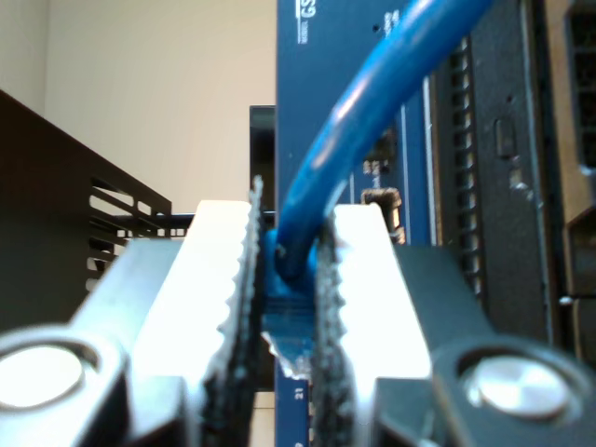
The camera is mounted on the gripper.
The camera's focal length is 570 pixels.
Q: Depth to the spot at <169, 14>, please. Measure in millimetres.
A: 4490 mm
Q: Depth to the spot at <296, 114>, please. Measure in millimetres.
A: 194 mm
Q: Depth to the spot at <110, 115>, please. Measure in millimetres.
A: 4081 mm
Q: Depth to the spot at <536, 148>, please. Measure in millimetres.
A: 174 mm
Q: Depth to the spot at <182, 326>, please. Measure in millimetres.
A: 72 mm
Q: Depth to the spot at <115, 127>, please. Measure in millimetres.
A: 4028 mm
